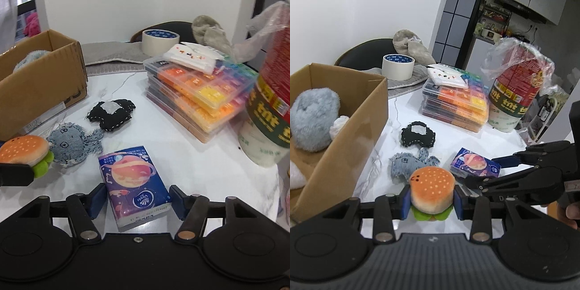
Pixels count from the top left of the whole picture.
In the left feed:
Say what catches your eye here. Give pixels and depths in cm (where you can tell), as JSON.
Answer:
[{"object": "black stitched plush", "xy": [111, 113], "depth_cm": 20.9}, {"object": "large red tnt snack tub", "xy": [278, 89]}, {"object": "denim plush", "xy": [73, 145], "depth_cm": 17.8}, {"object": "purple tissue pack", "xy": [134, 181], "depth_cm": 13.4}]

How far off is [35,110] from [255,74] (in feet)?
1.182

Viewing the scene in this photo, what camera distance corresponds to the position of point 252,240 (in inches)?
1.76

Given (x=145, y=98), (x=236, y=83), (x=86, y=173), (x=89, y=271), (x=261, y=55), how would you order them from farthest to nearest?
(x=261, y=55), (x=145, y=98), (x=236, y=83), (x=86, y=173), (x=89, y=271)

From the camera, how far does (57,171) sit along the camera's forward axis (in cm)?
17.8

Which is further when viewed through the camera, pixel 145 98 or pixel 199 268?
pixel 145 98

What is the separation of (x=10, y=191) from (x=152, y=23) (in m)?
1.009

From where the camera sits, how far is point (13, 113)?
161 millimetres

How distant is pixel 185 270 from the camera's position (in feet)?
0.125

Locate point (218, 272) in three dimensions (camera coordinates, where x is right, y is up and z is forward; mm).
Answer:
(23, -38, 35)

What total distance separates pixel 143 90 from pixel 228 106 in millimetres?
145

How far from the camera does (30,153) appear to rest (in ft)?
0.369

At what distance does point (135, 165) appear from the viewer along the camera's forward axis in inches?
5.72

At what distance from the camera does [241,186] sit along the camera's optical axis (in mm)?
177

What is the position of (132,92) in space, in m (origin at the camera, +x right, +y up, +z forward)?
(-0.020, 0.089, 0.270)

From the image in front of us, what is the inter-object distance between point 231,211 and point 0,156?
0.171m

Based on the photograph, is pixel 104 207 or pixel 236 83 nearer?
pixel 104 207

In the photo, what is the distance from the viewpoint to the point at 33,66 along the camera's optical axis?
149mm
